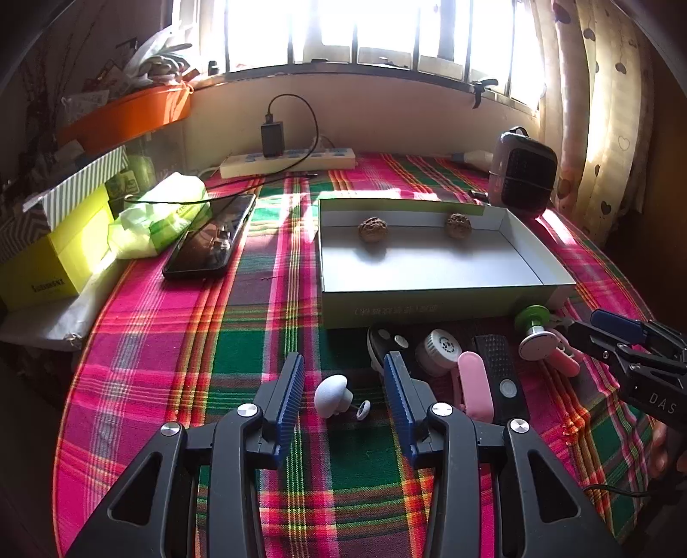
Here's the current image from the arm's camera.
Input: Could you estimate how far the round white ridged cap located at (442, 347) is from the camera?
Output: Roughly 15.0 cm.
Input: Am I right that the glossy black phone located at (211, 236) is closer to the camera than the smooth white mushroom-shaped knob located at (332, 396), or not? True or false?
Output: False.
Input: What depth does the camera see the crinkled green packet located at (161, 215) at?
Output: Roughly 24.3 cm.
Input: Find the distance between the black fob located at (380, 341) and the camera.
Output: Roughly 15.5 cm.
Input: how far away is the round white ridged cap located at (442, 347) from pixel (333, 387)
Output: Roughly 7.0 cm.
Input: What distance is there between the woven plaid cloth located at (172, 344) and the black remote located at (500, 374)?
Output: Roughly 23.1 cm.
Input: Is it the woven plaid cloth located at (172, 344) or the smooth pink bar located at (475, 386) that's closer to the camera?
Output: The smooth pink bar.
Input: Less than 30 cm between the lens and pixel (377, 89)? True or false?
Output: False.
